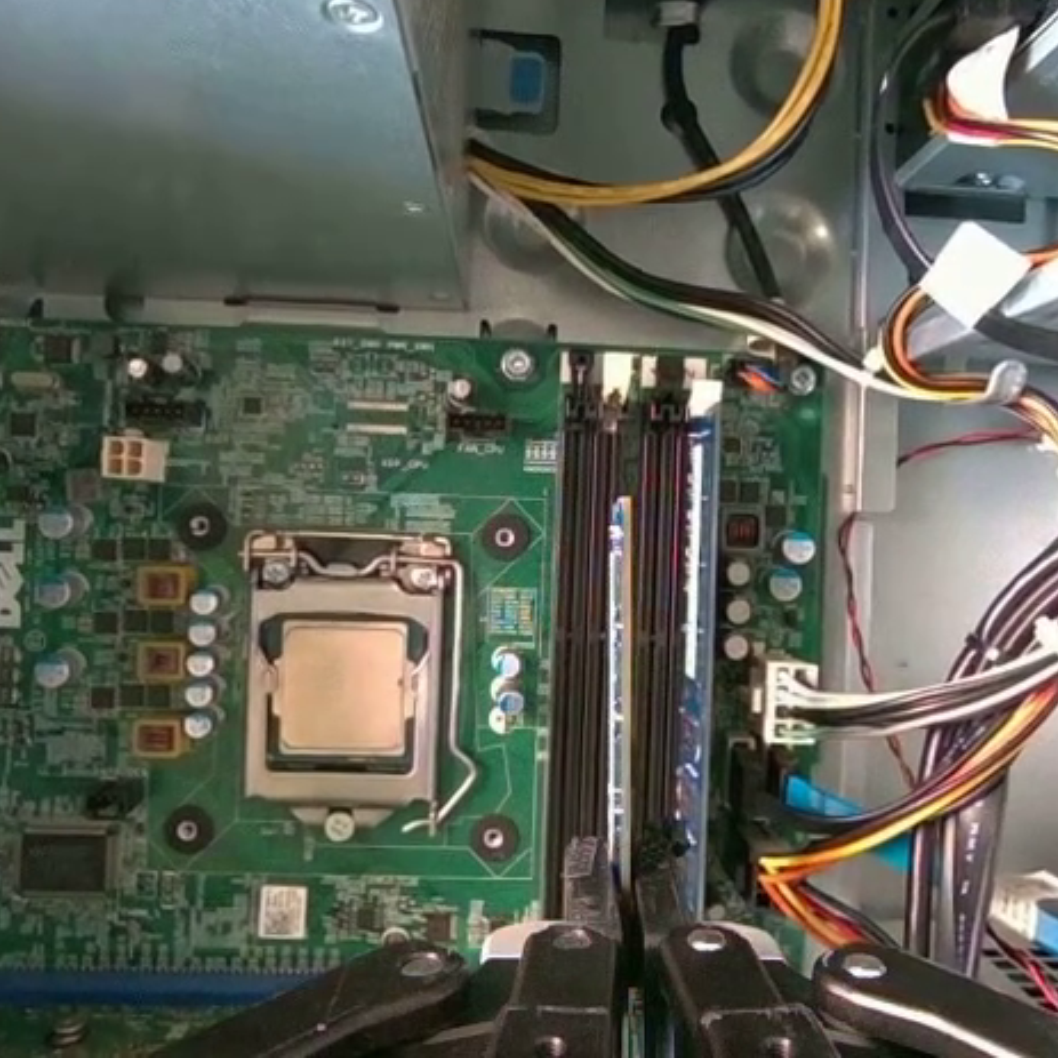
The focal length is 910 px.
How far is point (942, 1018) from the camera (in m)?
0.088
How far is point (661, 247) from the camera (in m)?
0.242
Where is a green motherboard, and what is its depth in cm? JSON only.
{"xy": [69, 878], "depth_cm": 21.9}
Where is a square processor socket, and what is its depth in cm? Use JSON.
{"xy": [343, 693], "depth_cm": 21.9}
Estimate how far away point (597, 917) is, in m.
0.114
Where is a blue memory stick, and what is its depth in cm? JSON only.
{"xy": [700, 624], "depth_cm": 20.5}
